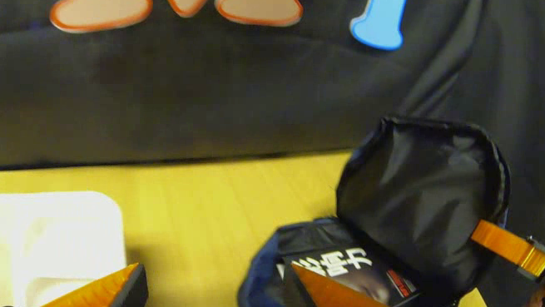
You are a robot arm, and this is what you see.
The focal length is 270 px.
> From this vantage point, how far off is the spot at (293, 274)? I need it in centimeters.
It's 13 centimeters away.
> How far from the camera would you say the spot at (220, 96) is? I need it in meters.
Close to 0.40 meters.
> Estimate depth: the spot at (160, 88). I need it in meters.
Somewhere near 0.34 meters.
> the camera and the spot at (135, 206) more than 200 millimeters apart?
Yes
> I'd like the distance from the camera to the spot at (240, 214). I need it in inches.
I'd say 19 inches.
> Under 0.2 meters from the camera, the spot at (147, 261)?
No
